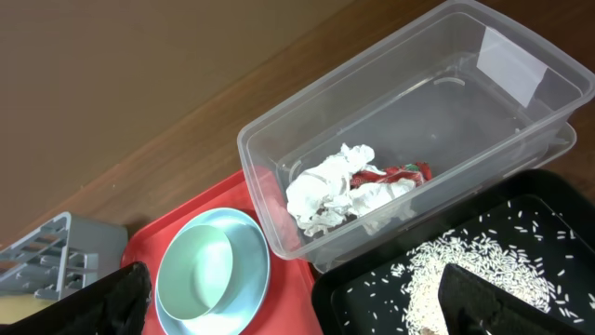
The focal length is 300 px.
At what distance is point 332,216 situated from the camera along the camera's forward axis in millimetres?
355

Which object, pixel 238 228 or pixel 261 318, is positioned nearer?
pixel 261 318

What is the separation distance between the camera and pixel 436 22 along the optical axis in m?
0.354

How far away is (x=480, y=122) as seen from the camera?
369 millimetres

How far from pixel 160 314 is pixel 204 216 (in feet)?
0.464

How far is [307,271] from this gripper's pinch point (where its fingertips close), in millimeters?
284

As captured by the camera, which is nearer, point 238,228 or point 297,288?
point 297,288

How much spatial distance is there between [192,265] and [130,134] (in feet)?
1.113

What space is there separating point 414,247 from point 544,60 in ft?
0.731

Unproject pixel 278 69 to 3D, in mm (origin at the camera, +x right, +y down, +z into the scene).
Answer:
(-31, -186, 575)

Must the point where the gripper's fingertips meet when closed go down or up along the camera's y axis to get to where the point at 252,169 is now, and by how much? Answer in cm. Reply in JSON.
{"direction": "up", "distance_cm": 3.1}

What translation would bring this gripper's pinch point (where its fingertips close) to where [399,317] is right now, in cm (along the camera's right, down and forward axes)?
(10.8, 12.1, 21.5)

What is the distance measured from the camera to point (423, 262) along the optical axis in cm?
32.4

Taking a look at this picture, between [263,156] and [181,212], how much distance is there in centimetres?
18.6

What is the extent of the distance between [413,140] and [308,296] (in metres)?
0.236

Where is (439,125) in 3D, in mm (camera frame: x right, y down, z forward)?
(187, -54, 389)

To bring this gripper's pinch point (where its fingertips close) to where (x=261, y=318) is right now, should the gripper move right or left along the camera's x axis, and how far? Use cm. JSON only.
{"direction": "left", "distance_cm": 4.0}

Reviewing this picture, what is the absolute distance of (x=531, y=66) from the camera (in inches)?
11.78

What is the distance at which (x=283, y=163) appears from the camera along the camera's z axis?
452 millimetres

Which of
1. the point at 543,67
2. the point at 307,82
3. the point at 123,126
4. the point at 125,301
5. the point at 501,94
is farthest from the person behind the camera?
the point at 123,126

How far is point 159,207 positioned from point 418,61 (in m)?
0.475

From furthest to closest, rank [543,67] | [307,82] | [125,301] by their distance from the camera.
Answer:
[307,82]
[543,67]
[125,301]

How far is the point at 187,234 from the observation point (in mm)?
414

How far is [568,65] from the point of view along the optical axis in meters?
0.263

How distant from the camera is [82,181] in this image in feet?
2.160

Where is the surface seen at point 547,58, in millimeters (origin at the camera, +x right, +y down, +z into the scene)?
(236, -101, 279)

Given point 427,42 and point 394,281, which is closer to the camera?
point 394,281
